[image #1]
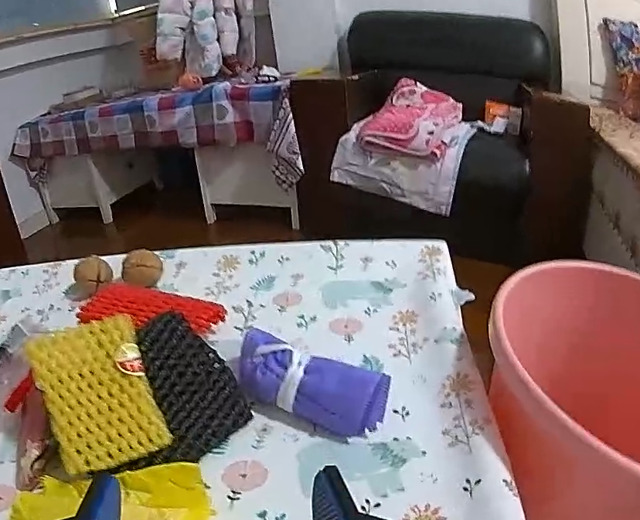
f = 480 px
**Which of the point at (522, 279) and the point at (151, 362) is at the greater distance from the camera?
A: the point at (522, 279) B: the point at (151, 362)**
A: the point at (522, 279)

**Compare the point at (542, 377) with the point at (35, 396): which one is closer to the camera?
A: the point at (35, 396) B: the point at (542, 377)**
A: the point at (35, 396)

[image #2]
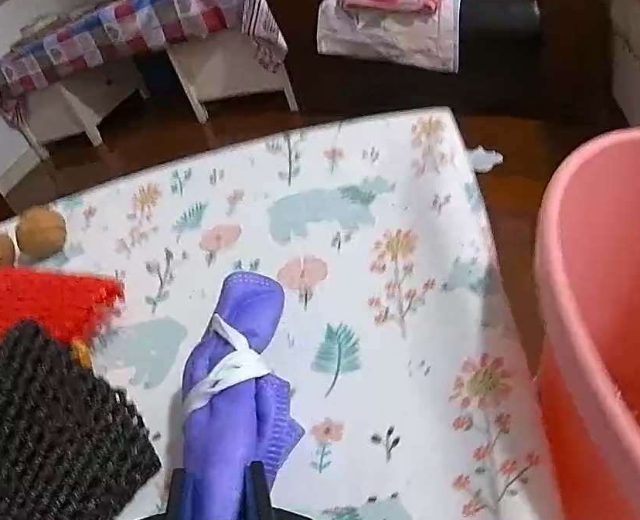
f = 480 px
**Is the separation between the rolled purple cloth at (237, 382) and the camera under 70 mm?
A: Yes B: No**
B: No

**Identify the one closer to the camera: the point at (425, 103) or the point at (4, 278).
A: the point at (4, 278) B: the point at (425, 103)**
A: the point at (4, 278)

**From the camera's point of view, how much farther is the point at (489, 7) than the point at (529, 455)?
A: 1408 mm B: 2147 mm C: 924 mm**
C: 924 mm

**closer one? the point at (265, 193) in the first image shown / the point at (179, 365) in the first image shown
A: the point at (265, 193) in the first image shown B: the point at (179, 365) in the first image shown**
B: the point at (179, 365) in the first image shown

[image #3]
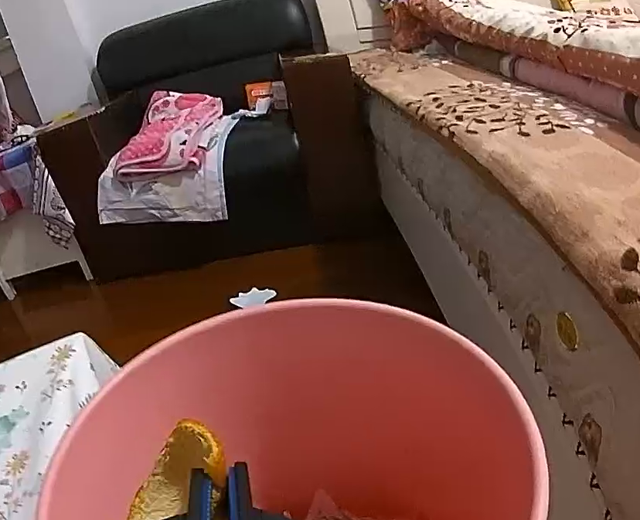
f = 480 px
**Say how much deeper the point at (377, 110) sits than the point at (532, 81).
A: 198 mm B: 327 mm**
B: 327 mm

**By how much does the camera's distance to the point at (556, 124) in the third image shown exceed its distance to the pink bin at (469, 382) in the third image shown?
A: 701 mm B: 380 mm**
B: 380 mm

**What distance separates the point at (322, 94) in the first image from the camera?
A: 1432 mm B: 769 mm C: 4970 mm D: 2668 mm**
A: 1432 mm

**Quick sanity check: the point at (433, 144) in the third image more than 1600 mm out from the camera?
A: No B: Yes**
A: No

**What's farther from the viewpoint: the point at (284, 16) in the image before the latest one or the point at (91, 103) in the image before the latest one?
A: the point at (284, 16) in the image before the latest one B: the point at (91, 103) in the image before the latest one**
B: the point at (91, 103) in the image before the latest one

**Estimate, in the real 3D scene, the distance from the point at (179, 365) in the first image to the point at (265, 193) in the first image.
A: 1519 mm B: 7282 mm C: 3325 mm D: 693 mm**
A: 1519 mm

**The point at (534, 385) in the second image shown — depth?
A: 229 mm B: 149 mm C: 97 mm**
B: 149 mm

